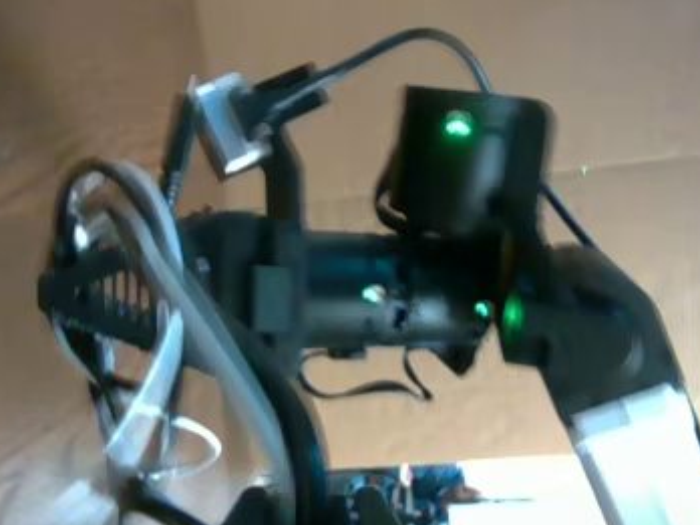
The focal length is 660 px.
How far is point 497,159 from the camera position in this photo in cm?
29.3

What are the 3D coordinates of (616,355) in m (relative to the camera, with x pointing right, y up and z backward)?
(0.113, -0.040, -0.283)

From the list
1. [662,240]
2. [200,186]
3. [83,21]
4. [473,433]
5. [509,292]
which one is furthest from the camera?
[473,433]

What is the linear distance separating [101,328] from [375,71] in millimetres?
697

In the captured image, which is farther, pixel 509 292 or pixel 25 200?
pixel 25 200

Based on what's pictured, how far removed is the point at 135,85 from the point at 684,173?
26.90 inches

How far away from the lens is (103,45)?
0.63m

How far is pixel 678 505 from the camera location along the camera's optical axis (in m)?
0.31

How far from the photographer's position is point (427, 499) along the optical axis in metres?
2.82

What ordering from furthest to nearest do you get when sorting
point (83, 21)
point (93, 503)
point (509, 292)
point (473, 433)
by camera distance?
point (473, 433) > point (83, 21) > point (93, 503) > point (509, 292)

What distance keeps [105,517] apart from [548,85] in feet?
2.36

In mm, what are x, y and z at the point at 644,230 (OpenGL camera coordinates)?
(388, 42, -885)

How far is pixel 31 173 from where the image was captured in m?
0.49

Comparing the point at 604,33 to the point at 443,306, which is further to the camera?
the point at 604,33

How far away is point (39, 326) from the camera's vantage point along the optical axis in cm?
48.2

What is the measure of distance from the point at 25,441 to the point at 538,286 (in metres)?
0.37

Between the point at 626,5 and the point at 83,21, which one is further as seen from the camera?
the point at 626,5

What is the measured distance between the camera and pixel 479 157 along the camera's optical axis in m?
0.29

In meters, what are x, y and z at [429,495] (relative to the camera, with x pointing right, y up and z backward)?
(0.342, -1.017, -2.821)

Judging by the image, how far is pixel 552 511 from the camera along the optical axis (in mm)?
2788

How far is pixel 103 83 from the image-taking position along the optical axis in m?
0.62

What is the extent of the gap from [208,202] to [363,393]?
0.36m

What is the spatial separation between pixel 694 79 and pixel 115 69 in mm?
689
